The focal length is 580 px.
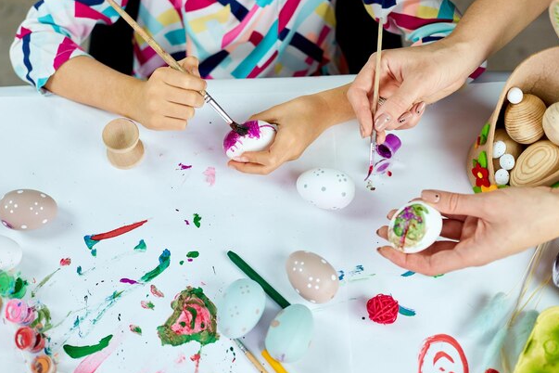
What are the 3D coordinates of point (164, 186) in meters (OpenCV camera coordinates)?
(-0.15, 0.00, 0.78)

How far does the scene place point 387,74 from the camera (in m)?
0.78

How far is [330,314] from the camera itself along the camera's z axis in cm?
71

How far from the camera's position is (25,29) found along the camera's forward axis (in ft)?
2.74

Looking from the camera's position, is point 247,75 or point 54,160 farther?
point 247,75

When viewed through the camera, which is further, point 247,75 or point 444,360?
point 247,75

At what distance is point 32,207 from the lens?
0.73 meters

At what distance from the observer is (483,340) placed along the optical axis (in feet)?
2.29

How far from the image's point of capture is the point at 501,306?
2.35 ft

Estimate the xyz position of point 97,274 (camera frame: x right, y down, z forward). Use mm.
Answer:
(-227, 109, 724)

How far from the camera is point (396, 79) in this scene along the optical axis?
2.59 ft

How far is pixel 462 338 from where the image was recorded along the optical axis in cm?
70

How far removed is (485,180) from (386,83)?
0.18 m

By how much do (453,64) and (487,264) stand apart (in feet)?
0.87

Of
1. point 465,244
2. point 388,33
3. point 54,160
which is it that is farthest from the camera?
point 388,33

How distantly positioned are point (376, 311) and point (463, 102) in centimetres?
34

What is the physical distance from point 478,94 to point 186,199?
0.45m

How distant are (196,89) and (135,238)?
8.2 inches

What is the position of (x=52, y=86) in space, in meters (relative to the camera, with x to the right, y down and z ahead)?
(-0.32, -0.14, 0.82)

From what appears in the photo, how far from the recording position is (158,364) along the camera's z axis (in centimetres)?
68

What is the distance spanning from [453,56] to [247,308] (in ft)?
1.39

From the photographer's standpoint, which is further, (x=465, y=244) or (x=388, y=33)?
(x=388, y=33)

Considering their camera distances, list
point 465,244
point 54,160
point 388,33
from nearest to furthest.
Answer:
point 465,244 → point 54,160 → point 388,33
